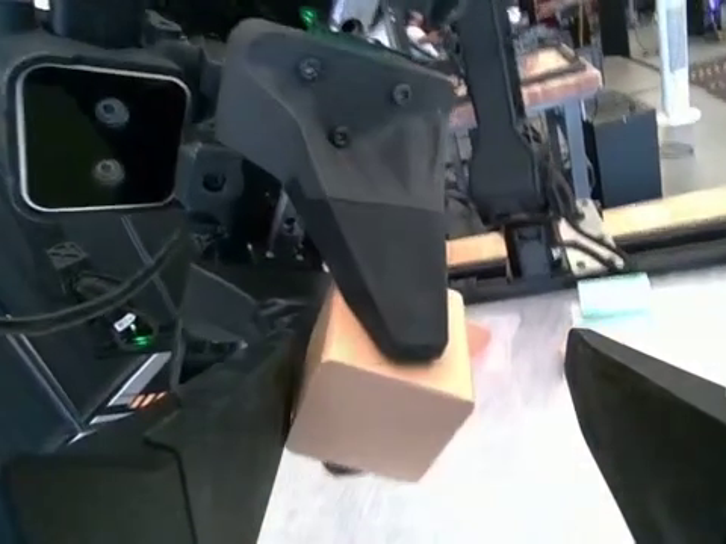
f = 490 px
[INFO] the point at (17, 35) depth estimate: 0.122 m
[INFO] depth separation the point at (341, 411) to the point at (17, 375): 1.541 m
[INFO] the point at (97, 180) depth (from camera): 0.139 m
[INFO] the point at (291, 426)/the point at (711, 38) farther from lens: the point at (711, 38)
